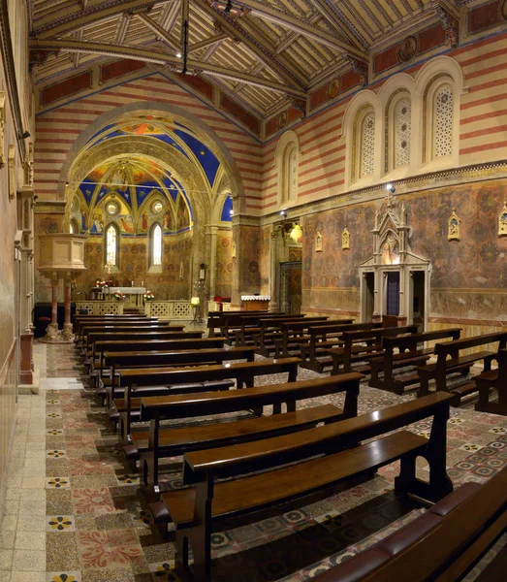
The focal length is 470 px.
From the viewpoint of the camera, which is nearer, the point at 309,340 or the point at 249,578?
the point at 249,578

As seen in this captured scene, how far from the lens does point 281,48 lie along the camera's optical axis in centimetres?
1537

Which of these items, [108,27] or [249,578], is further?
[108,27]

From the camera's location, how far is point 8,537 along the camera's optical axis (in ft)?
9.98

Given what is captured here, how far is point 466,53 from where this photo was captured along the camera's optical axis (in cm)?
1099

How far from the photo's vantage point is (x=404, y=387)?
7859mm

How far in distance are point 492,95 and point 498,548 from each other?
1044 centimetres

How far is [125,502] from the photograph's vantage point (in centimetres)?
361

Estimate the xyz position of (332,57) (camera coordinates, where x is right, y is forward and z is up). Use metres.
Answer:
(2.52, 14.91, 7.47)

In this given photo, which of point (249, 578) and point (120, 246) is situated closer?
point (249, 578)

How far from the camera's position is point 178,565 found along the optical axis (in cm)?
273

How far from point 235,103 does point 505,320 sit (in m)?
14.2

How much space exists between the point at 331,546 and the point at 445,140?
1135 centimetres

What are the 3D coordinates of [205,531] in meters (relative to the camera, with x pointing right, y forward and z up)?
(-0.25, 2.41, -1.24)

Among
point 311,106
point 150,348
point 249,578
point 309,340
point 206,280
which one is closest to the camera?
point 249,578

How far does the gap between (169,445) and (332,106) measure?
14428 millimetres

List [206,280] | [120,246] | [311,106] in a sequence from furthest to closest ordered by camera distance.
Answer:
[120,246] → [206,280] → [311,106]

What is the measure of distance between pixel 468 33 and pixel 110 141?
18.4 m

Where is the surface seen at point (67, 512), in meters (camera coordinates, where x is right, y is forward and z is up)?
(-1.37, 3.42, -1.63)

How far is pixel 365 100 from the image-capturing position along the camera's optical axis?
14.0 meters

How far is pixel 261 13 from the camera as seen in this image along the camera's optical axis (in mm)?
12281

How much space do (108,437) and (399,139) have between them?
11485mm

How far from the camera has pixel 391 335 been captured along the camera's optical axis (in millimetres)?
9508
